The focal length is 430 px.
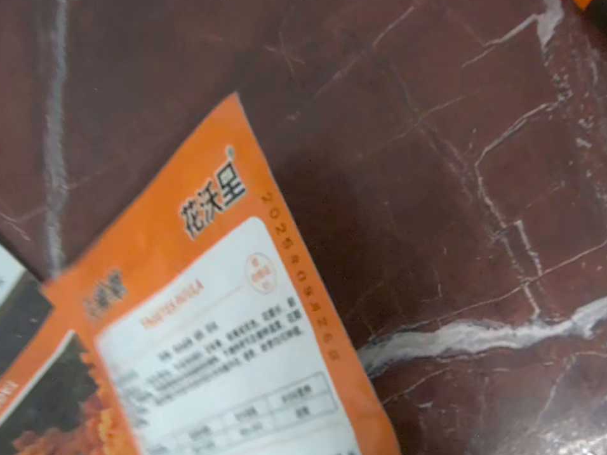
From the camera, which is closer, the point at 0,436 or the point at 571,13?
the point at 571,13

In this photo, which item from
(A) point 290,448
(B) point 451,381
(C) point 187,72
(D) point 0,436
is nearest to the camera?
(A) point 290,448

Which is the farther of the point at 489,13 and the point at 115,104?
the point at 115,104

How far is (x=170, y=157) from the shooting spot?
159 millimetres

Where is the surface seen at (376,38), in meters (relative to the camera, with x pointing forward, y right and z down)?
(0.136, 0.024, -0.055)

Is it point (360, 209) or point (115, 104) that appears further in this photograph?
point (115, 104)

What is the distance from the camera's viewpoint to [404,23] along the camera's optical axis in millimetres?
134

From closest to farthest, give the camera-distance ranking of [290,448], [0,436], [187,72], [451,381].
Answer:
[290,448]
[451,381]
[187,72]
[0,436]

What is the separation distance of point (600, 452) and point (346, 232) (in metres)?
0.11

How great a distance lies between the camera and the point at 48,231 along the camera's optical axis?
177 mm

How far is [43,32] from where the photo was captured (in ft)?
0.56

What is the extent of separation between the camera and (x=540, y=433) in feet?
0.41

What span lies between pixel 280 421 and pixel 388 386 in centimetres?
4.6

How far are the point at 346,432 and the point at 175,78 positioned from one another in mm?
120

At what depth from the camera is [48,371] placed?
0.18 meters

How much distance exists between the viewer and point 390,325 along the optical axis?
0.14 metres

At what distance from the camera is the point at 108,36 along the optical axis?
0.17m

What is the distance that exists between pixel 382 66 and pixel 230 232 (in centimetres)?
6.8

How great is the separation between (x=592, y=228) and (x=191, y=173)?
0.397ft

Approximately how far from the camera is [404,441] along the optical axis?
5.49 inches

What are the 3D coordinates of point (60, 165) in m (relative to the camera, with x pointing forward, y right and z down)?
(0.173, -0.083, -0.019)

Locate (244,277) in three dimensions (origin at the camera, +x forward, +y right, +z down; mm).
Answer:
(115, -14, 12)

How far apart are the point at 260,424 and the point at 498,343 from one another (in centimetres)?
7.6
